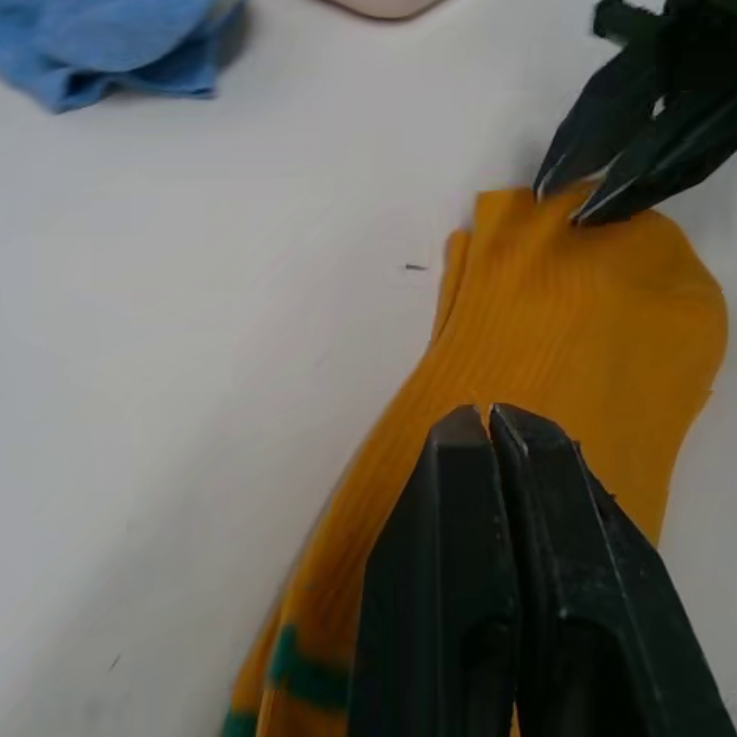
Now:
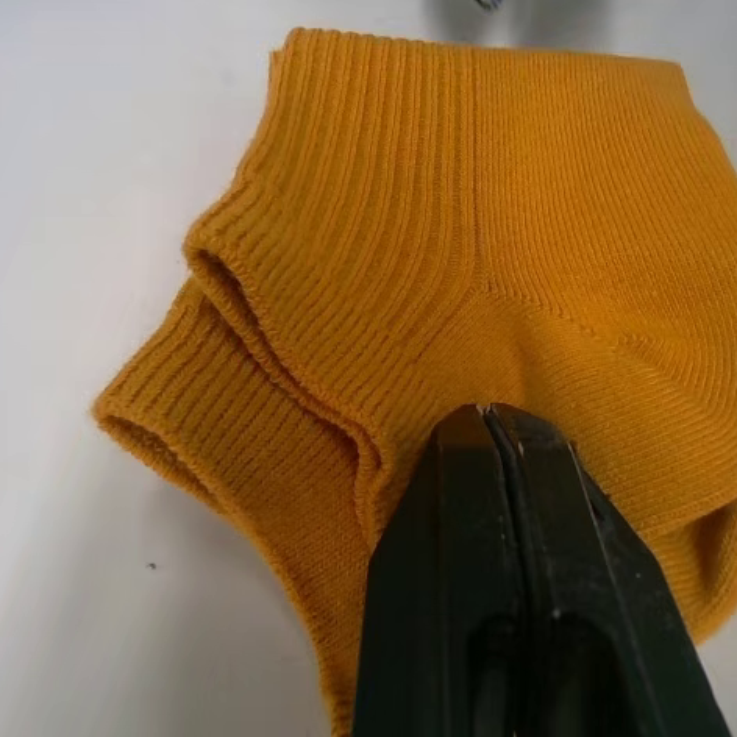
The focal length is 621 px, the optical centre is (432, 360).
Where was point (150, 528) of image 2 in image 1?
[123, 542]
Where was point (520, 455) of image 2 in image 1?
on the gripper
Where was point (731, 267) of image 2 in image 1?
hidden
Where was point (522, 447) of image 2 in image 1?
on the gripper
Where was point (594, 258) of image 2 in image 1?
hidden
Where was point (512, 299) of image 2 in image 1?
hidden
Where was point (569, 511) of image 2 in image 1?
on the gripper
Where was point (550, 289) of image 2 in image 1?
hidden
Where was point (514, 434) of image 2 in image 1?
on the gripper
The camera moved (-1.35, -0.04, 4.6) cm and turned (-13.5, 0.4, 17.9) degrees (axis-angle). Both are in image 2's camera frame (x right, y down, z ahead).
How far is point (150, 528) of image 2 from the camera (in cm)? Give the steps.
Match in image 1: (123, 542)
Lens distortion: small
Corrected for the turn = (123, 542) rotated by (13.5, -0.4, -17.9) degrees = (180, 474)
Parallax in y = 474 - 528 = -54 px
Pixels from centre = 474 - 360 = 114 px
Depth = (focal length * move down - pixels from centre * move ahead) / parallax = (621 * (-0.04) - 114 * 4.6) / (-54) = (-24.84 - 524.4) / (-54) = -549.24 / (-54) = 10.2 cm
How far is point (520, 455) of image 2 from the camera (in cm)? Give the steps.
Match in image 1: it moves with the camera, so can't triangulate
Depth by eye ≈ 7.4 cm
